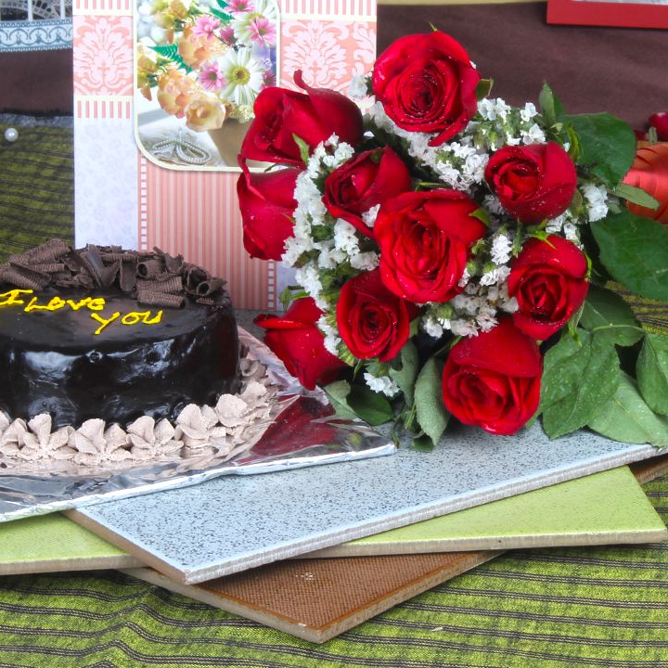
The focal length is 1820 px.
From the viewpoint of this photo, the greeting card at pixel 205,34 is 108.3 cm away.
From the viewpoint of this photo, the chocolate cake at pixel 92,338 is 91.6 cm away.
From the viewpoint of this photo, the green ceramic tile at pixel 532,522 is 87.2 cm away.
From the viewpoint of this photo, the spot at pixel 637,19 is 160.2 cm away.
From the viewpoint of this photo, the spot at pixel 545,262 is 87.1 cm away.
From the viewpoint of this photo, the spot at pixel 510,240 is 88.5 cm away.
The actual distance between the green ceramic tile at pixel 532,522 and the greeting card at pixel 205,34 is close to 37.2 cm.
The distance from the spot at pixel 259,233 to the chocolate cake at pixel 92,338 is 11.0 cm.
